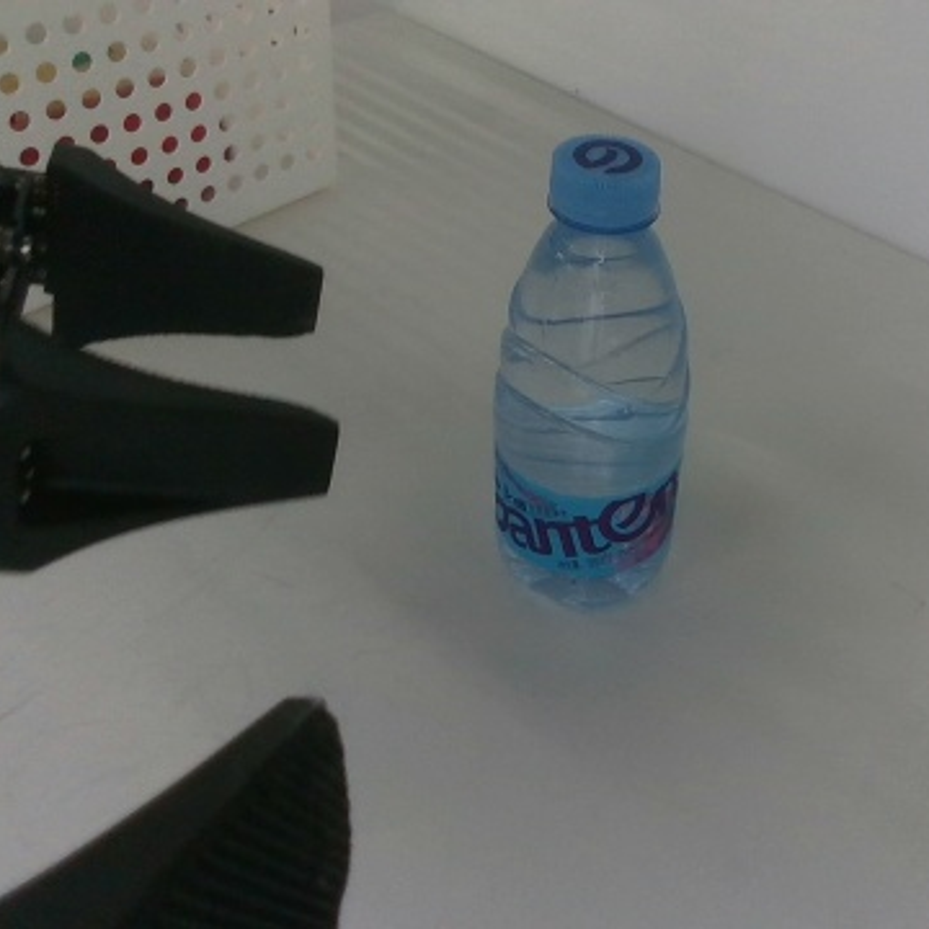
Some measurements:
[request] Find the true width of the bottle. (Unit: cm) Digits only.
[reply] 6
